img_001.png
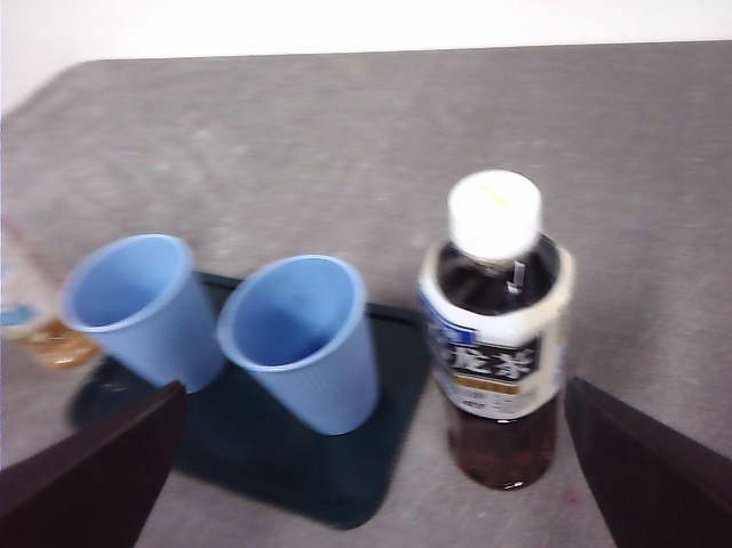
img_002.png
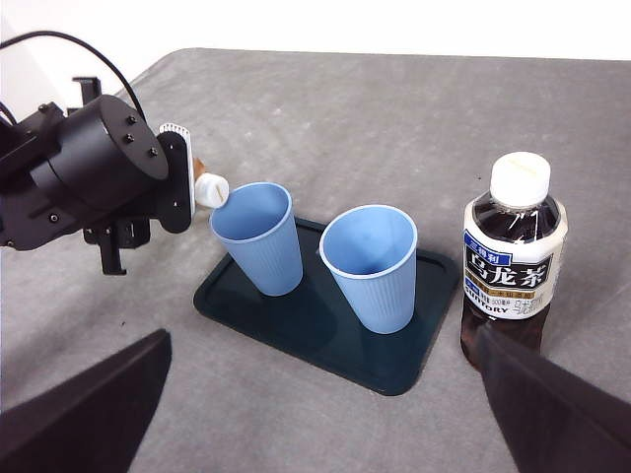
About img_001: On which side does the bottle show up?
Right
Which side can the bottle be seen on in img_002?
Right
